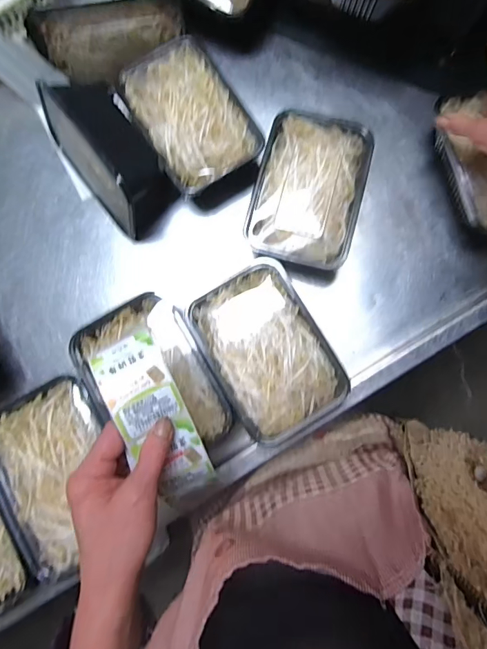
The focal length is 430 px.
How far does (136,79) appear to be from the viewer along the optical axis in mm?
503

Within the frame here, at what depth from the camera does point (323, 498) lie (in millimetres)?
309

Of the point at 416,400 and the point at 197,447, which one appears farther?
the point at 416,400

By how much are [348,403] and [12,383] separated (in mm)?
398

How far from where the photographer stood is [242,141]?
48.8 cm

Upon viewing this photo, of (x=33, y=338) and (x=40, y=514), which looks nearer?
(x=40, y=514)

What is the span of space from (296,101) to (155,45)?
191 mm

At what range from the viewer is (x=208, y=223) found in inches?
21.56

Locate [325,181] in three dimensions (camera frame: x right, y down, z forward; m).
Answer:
(0.094, -0.166, 0.474)

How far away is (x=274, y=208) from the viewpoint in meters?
0.480

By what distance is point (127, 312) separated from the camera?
491mm

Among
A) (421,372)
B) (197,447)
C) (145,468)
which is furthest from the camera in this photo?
(421,372)

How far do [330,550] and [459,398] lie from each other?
3.642ft

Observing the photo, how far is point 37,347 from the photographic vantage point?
54.5 cm

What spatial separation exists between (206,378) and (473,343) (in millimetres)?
984

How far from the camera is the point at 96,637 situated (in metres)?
0.320

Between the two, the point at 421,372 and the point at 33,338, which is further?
the point at 421,372

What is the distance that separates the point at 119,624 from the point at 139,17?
58.6cm

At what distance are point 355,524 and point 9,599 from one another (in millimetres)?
392

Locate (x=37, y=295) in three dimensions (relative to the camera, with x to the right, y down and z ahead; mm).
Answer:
(-258, -39, 557)

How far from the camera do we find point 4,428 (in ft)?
1.592

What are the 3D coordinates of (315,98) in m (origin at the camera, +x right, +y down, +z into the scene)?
(0.097, -0.304, 0.541)

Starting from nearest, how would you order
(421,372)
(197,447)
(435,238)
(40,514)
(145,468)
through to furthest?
1. (145,468)
2. (197,447)
3. (40,514)
4. (435,238)
5. (421,372)
